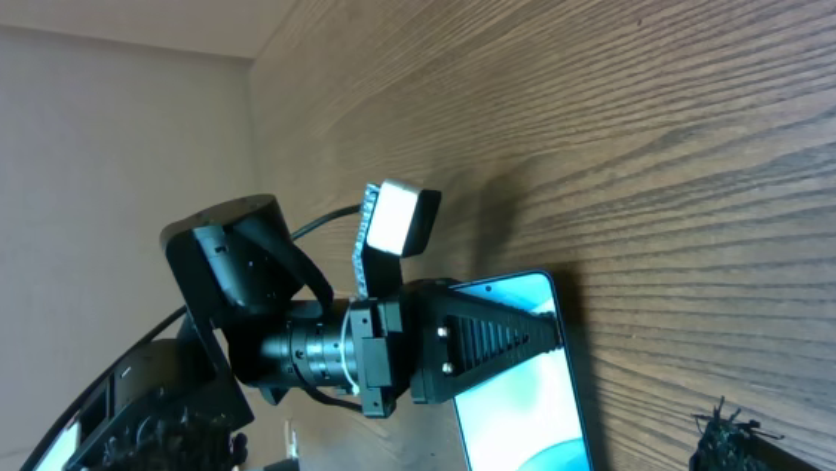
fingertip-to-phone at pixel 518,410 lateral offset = Right 3.1 cm.
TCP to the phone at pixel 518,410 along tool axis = 15.7 cm.
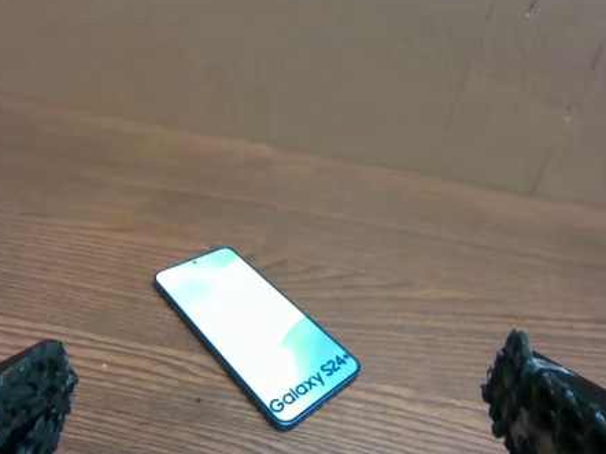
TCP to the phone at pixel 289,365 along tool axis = 14.7 cm.
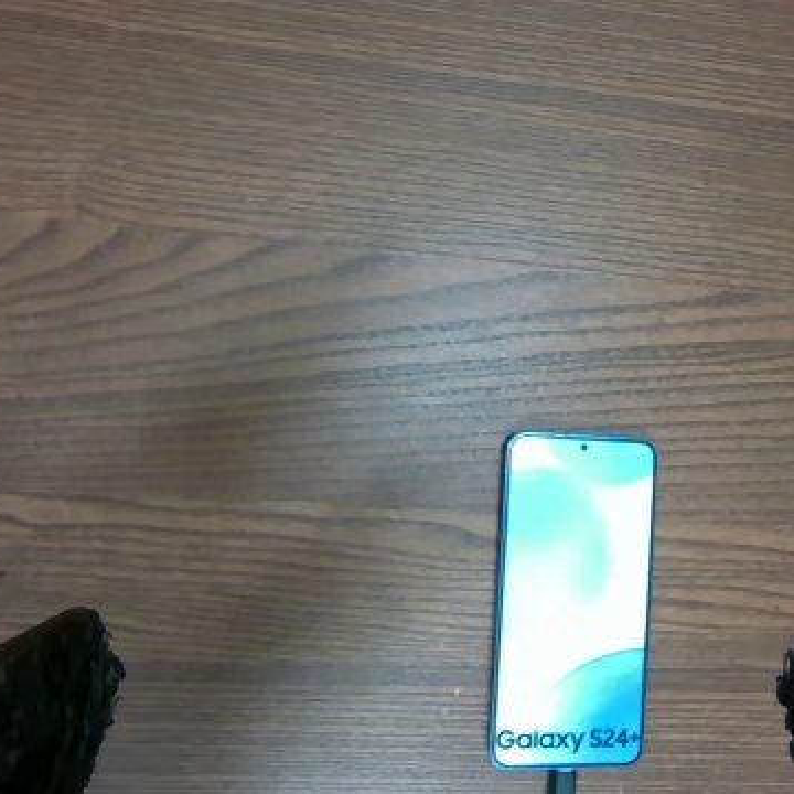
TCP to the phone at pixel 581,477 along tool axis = 22.2 cm.
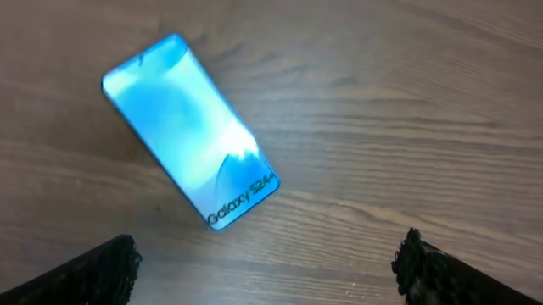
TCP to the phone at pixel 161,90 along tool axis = 14.9 cm.
